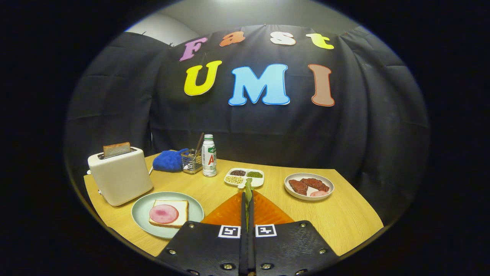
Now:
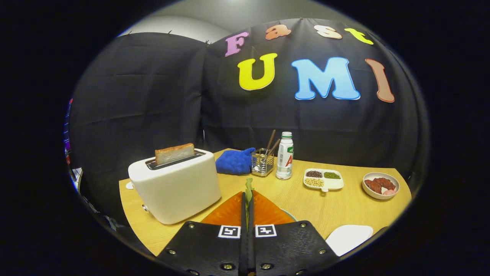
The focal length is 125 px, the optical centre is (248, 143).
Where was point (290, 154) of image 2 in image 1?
[211, 154]
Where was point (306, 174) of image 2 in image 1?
[230, 172]
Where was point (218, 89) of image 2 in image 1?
[166, 92]
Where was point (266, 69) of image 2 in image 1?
[208, 76]
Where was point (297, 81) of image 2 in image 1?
[233, 88]
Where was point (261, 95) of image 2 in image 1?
[201, 100]
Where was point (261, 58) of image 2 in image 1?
[207, 65]
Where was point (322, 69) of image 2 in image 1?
[258, 76]
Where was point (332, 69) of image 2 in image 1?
[267, 76]
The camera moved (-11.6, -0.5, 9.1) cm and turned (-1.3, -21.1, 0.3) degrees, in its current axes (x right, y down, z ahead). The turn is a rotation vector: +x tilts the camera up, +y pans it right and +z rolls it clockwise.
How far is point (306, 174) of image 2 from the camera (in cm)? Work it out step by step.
Same point in image 1: (230, 172)
Lens distortion: too large to triangulate
Depth ≈ 46.8 cm
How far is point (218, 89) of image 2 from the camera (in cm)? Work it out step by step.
Same point in image 1: (166, 92)
Lens distortion: too large to triangulate
Depth ≈ 90.4 cm
